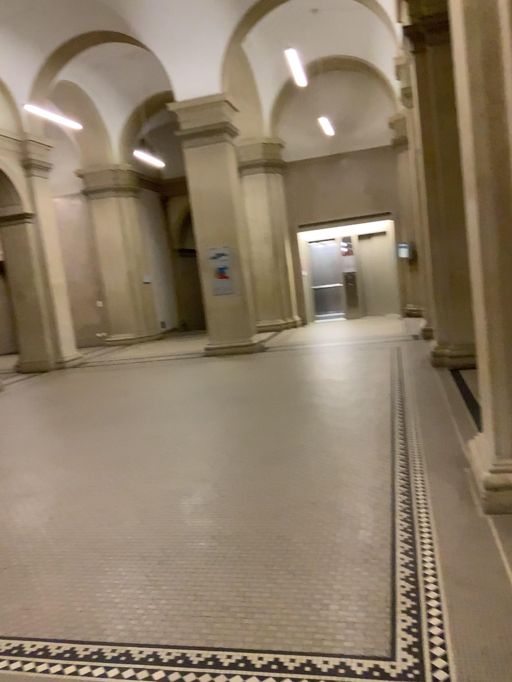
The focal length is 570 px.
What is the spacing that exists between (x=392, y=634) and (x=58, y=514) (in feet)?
7.83

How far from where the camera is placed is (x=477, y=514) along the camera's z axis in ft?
10.2

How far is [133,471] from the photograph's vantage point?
14.6ft

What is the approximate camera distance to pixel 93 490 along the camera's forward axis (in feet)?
13.5

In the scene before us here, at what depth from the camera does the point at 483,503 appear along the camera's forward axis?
127 inches

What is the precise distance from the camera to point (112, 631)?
241cm

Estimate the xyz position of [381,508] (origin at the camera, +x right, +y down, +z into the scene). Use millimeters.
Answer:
(737, 1022, 3301)

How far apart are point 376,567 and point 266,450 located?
202 cm

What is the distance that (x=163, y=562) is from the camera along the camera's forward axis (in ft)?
9.73

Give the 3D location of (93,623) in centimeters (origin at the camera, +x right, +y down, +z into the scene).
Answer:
(-71, 127, 249)

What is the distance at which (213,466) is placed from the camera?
4395mm

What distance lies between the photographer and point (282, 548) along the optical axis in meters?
2.97

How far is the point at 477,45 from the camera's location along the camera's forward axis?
300 cm

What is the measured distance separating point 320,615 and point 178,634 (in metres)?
0.59

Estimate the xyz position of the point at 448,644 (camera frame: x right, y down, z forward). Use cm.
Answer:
(72, 116, 211)
